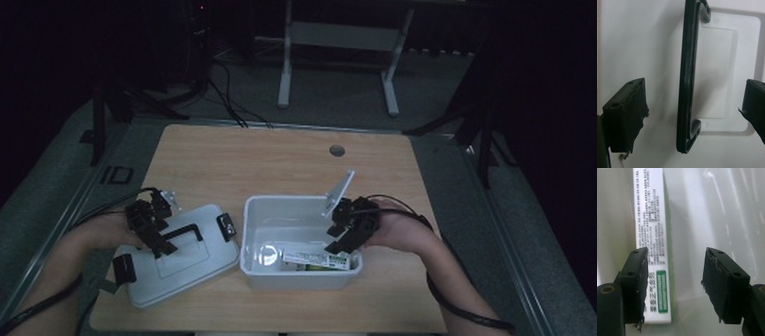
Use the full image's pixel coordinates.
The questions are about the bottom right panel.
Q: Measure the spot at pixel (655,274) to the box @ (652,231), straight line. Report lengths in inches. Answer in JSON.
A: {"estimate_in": 1.5}
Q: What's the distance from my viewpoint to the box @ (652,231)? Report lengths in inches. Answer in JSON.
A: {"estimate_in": 5.8}
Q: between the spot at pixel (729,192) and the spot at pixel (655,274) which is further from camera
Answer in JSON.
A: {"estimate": "spot at pixel (729,192)"}
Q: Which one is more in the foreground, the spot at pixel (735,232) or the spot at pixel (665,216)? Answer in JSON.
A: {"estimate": "spot at pixel (665,216)"}
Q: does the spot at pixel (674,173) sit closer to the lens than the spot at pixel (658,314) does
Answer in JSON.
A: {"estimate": false}
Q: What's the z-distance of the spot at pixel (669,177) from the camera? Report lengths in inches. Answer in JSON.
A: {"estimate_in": 10.0}
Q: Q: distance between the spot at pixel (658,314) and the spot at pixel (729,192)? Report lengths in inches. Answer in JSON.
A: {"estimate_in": 7.8}
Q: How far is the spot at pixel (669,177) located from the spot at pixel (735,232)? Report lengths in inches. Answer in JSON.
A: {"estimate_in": 4.9}
